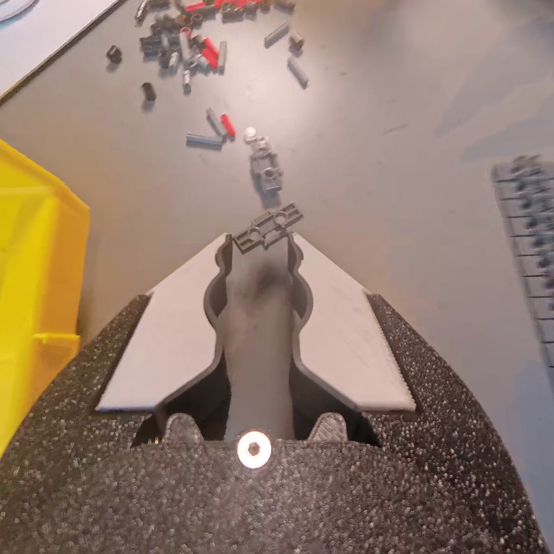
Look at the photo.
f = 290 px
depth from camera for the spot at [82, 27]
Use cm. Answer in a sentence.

The spot at [82, 27] sits 19.1 cm from the camera.

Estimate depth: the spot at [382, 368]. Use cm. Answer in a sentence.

From the lens, the spot at [382, 368] is about 7.4 cm away.

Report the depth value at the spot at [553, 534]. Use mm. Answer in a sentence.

From where the picture was taken, the spot at [553, 534] is about 145 mm away.

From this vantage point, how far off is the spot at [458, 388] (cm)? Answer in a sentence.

Seen from the camera, the spot at [458, 388] lies at a depth of 7.1 cm.

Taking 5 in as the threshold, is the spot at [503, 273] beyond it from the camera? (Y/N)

Y.

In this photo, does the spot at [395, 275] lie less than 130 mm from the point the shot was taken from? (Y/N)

N.

